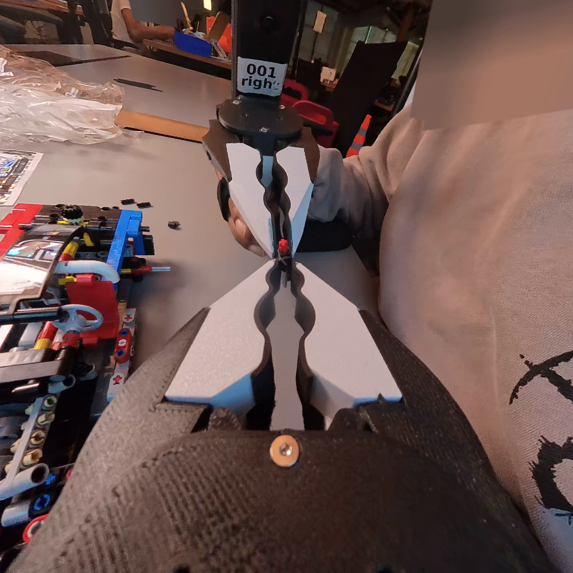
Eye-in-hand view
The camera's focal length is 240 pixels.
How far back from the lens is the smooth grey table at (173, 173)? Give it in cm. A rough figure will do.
That's 41 centimetres.
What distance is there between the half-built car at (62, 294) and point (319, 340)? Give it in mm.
Approximately 183 millimetres.
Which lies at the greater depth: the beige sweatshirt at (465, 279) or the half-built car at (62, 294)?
The beige sweatshirt is further away.
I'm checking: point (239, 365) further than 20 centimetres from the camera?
no
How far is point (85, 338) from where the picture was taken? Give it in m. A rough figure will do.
About 0.15 metres.
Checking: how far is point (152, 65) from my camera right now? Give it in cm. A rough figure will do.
105 centimetres or so.
